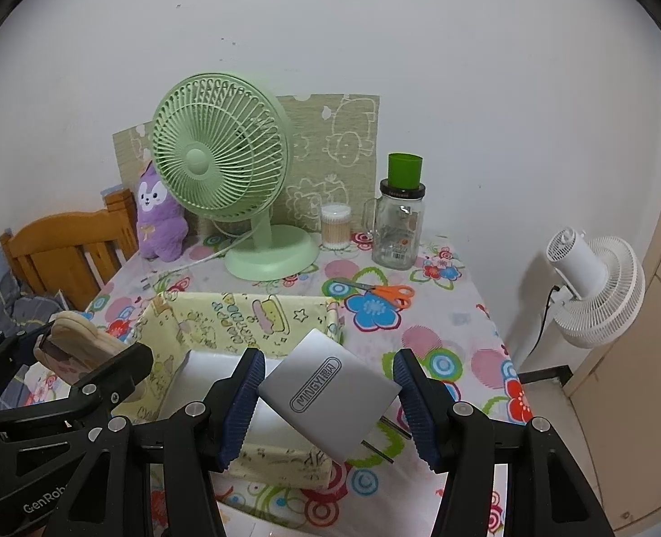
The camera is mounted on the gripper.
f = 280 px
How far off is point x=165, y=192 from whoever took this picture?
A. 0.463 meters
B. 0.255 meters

A.

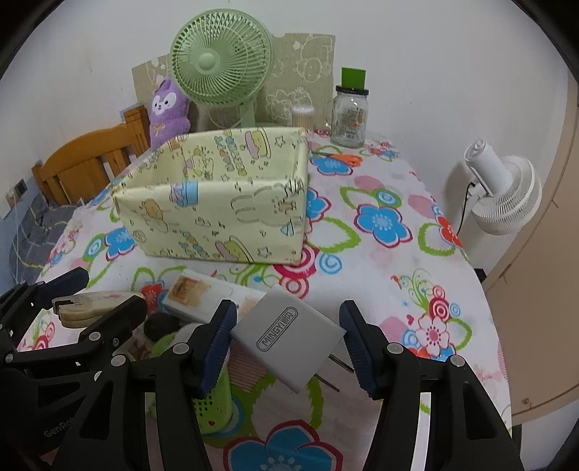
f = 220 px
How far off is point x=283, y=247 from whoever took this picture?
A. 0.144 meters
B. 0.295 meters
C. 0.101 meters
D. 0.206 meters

D.

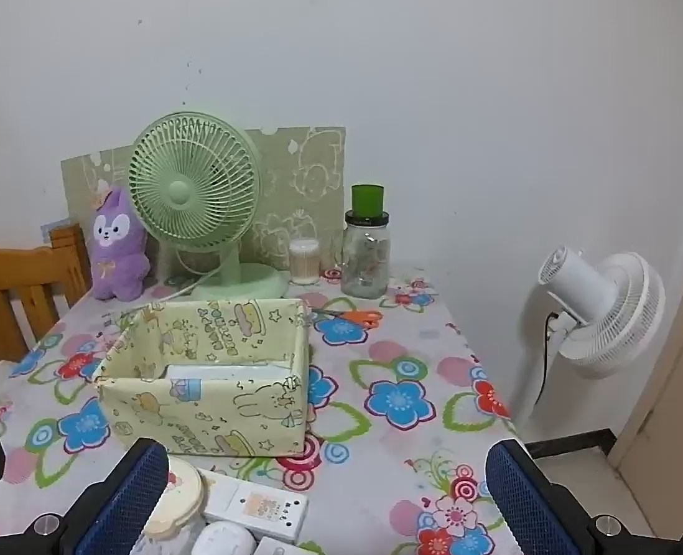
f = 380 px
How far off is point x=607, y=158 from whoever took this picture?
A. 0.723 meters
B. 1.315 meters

A.

